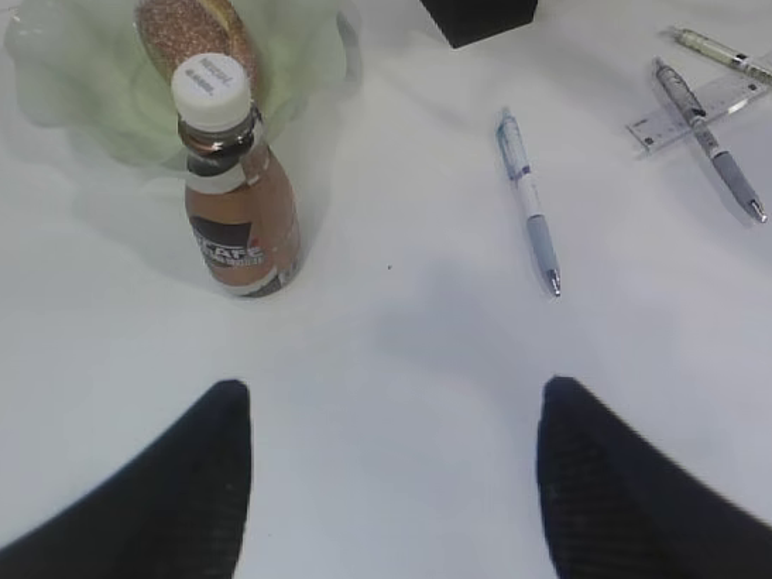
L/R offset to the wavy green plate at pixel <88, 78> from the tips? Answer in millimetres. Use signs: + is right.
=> -209
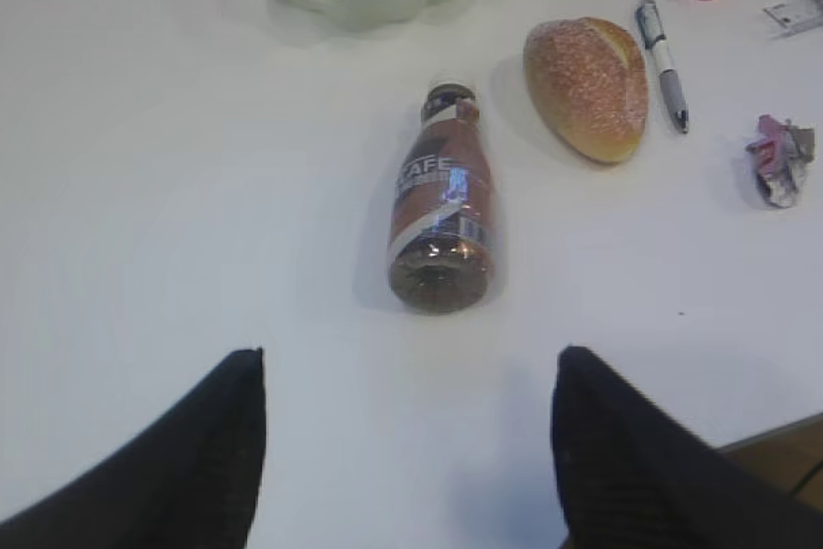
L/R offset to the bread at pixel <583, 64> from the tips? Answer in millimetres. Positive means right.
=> +109
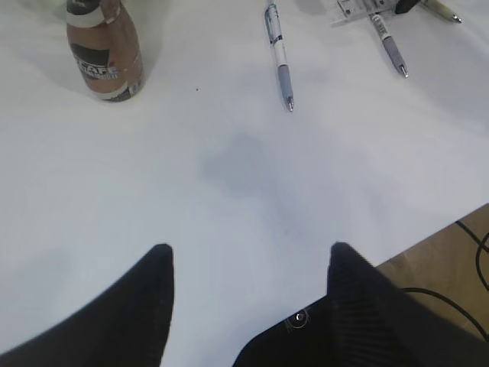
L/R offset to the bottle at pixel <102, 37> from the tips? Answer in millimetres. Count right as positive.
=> -116
